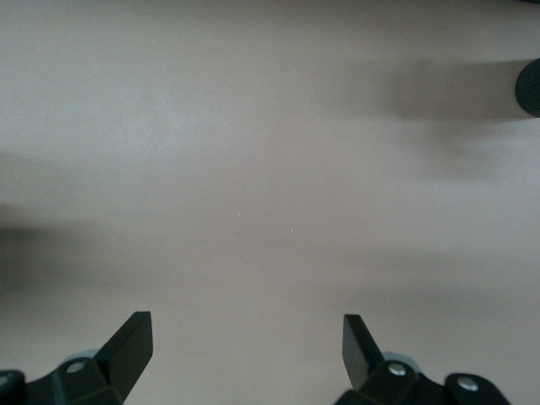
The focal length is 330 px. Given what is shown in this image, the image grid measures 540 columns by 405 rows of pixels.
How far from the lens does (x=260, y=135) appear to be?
564 millimetres

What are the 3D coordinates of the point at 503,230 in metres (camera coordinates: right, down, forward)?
(0.400, 0.047, 0.560)

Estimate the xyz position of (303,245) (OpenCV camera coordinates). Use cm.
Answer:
(5.5, 7.3, 57.9)

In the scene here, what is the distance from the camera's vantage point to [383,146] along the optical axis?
556 millimetres

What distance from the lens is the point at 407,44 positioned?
0.538 meters

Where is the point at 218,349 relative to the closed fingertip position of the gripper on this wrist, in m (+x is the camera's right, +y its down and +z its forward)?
(-0.088, 0.212, 0.441)

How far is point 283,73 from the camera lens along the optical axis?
552 millimetres

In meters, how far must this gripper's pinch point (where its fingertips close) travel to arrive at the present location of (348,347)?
0.049

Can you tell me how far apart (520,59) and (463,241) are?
1.031 ft

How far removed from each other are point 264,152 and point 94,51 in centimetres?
34.4

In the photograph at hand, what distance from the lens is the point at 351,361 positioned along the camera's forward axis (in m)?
0.134

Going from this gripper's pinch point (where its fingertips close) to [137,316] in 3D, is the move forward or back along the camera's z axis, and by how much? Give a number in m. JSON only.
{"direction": "back", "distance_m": 0.023}

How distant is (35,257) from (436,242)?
73.1 cm

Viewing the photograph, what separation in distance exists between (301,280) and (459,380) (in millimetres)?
494

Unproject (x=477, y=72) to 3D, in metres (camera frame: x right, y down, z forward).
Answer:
(0.341, -0.219, 0.537)

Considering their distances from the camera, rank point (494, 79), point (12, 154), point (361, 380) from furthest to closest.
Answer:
point (12, 154)
point (494, 79)
point (361, 380)

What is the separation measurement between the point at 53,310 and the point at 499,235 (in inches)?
32.36

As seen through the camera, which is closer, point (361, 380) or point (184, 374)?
point (361, 380)

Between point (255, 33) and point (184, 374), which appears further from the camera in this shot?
point (184, 374)

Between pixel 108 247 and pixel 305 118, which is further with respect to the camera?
pixel 108 247

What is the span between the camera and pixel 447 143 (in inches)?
21.67

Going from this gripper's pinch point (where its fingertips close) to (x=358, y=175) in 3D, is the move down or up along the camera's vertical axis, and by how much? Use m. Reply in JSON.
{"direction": "up", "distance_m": 0.109}

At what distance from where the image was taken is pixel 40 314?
2.012 ft

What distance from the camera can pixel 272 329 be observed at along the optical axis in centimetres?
59.6

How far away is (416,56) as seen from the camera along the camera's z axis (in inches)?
21.23

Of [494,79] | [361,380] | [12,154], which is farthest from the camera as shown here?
[12,154]

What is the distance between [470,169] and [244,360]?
1.730 feet
